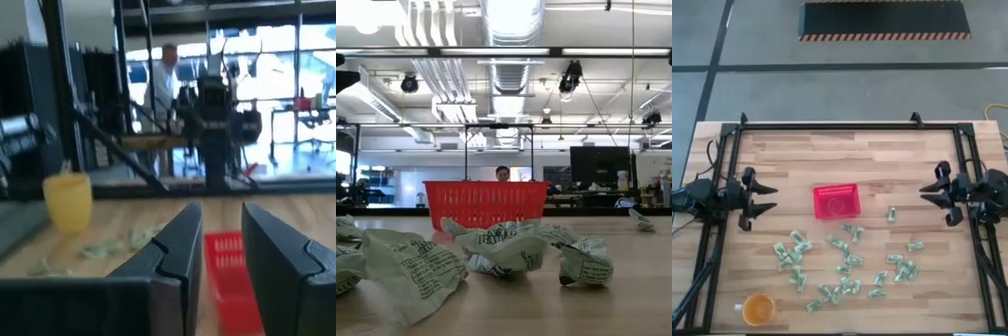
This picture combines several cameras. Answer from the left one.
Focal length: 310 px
What's the forward offset of the basket at (229, 266) from the fingertips along the tool axis?
=> about 26.9 cm
To aim straight at the basket at (229, 266), how far up or down in the gripper frame should the gripper travel?
=> 23.5 cm down
